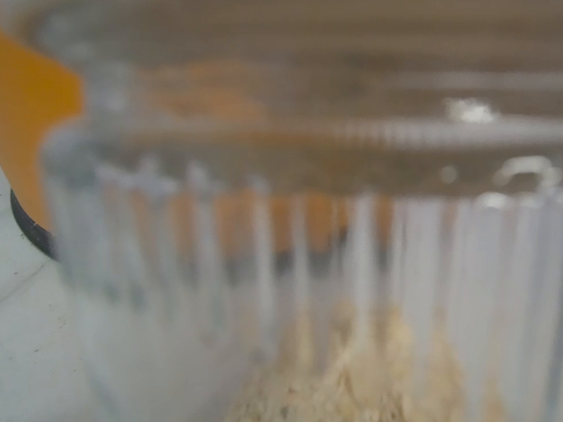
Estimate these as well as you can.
> Which one is more distant from the lens: the spot at (67,380) or the spot at (43,279)?
spot at (43,279)
> What's the camera depth reading for the spot at (83,412)? (in m) Leave out the unit.
0.155
> Between the spot at (67,380) and the spot at (38,312), what's the distance? (in m) Leave out the unit.
0.039
> How far is the spot at (83,412) to the spot at (8,290)? (in m) Leave out the unit.
0.078
> What's the camera's distance to the spot at (8,290)? (in m) Leave out the unit.
0.206
> what depth is the spot at (38,312) at
(in m) Leave out the unit.
0.193
